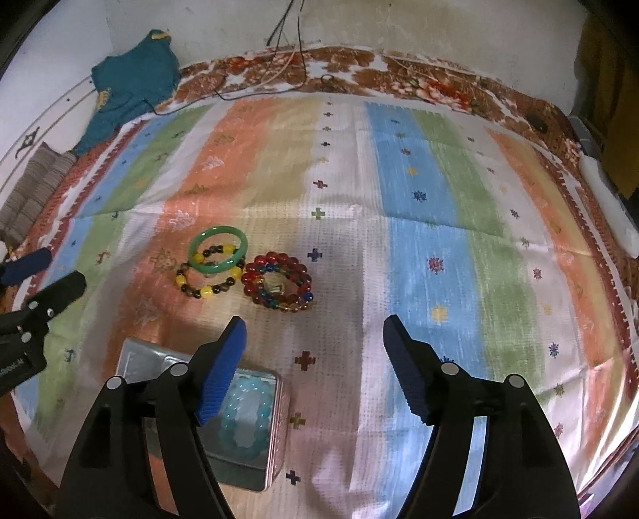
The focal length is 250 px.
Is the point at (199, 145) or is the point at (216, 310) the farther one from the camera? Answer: the point at (199, 145)
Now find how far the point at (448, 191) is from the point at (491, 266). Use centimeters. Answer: approximately 13.5 centimeters
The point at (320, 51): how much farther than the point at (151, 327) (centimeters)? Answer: approximately 39.4 centimeters
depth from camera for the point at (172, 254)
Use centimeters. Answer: approximately 27.3 centimeters
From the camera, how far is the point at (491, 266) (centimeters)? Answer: approximately 26.3 centimeters
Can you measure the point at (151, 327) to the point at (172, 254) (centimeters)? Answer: approximately 9.9 centimeters
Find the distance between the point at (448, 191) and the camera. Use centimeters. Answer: approximately 33.1 centimeters
